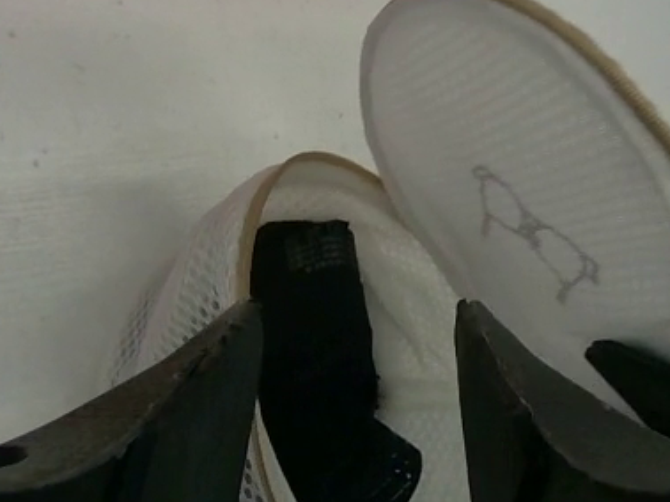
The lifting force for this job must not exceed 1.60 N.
Q: Please find the distance between the point @ (325, 364) and the gripper's fingertips. Roughly is fine.
A: Close to 11 cm.
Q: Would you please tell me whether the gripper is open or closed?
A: The gripper is open, with a clear gap between its fingers.
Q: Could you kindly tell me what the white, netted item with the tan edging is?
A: It appears to be a mesh laundry bag.
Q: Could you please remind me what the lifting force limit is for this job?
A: It is 1.60 N.
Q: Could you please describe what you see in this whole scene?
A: A white mesh bag with tan trim sits open on a pale surface, with its round flap lifted to show a grey stitched outline. A black fabric item, which looks like a sock, lies inside the bag. Two dark gripper fingers reach in from the bottom of the view.
